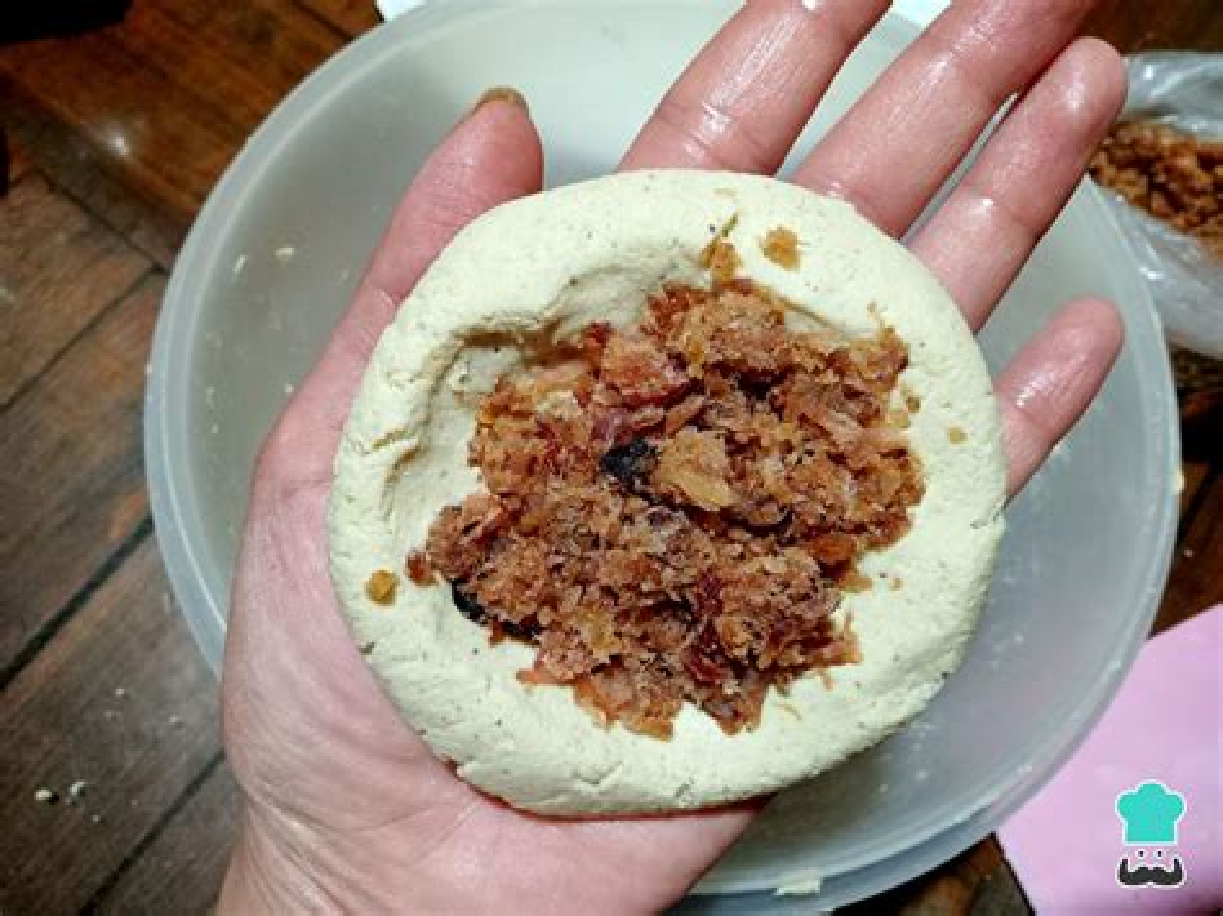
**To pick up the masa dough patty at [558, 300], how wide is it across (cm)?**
9.6 cm wide.

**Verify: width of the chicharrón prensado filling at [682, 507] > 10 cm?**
no

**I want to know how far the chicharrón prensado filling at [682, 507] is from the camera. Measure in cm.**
The camera is 26.7 cm from the chicharrón prensado filling at [682, 507].

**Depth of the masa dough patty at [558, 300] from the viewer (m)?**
Approximately 0.267 m.

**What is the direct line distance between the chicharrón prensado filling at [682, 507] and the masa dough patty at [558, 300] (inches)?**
Around 1.3 in.

